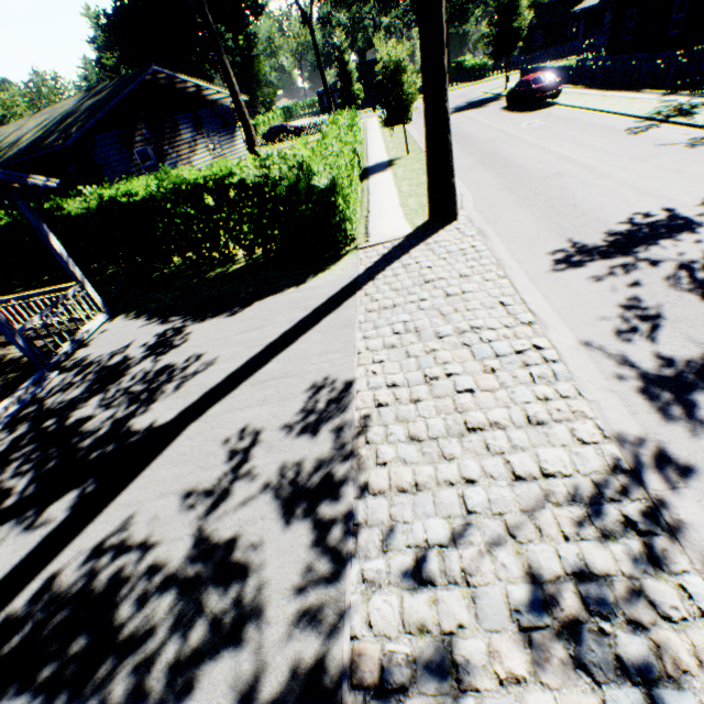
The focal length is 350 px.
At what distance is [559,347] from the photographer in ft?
18.3

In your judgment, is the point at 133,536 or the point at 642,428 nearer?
the point at 642,428

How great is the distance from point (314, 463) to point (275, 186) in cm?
748

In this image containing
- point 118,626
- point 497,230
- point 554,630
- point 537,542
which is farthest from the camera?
point 497,230

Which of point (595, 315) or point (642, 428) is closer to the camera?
point (642, 428)

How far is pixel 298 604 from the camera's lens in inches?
141

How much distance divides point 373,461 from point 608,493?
262 centimetres

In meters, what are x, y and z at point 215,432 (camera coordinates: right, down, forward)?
(-2.25, 1.33, 5.78)

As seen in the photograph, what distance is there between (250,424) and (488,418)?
3.67 metres

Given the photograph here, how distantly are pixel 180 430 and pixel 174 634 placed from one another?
305 centimetres

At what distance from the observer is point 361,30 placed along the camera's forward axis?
78375 mm

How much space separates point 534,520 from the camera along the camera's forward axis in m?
3.66

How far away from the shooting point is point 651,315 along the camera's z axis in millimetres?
5723

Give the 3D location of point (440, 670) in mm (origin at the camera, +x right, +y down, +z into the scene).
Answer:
(738, 2654, 2934)

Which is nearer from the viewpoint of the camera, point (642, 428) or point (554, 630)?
point (554, 630)

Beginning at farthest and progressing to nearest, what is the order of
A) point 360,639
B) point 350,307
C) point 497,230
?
1. point 497,230
2. point 350,307
3. point 360,639

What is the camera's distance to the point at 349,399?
5715 millimetres

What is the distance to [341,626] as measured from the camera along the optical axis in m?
3.36

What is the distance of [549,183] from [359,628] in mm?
13189

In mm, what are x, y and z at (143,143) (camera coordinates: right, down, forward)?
(-10992, -10992, 18562)

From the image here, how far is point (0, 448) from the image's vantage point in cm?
670

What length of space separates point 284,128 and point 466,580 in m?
48.0

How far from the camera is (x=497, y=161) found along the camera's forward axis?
1493cm
